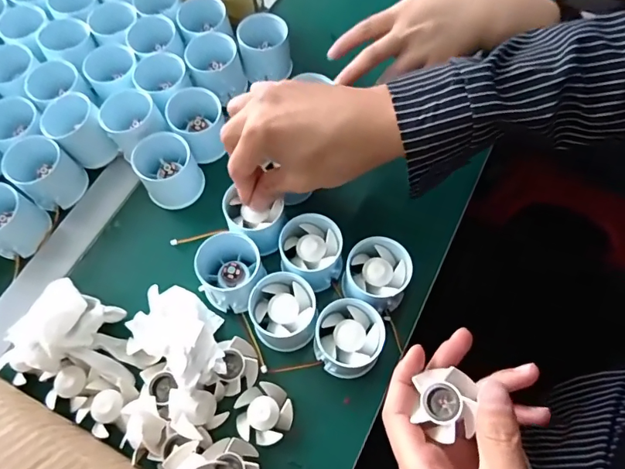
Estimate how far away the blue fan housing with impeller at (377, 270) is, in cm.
37.8
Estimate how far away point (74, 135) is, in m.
0.413
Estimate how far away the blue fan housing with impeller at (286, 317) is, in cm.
37.0
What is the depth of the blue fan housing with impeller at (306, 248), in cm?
38.7
